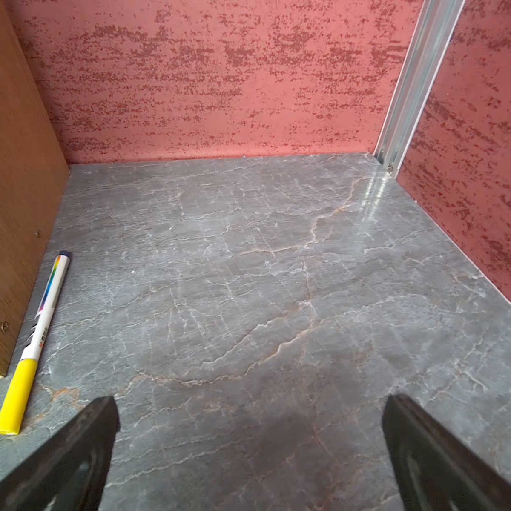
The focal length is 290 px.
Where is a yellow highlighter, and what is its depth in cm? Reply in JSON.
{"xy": [8, 424], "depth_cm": 16.2}
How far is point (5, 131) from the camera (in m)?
0.230
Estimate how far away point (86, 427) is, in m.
0.078
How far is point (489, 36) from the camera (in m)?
0.312
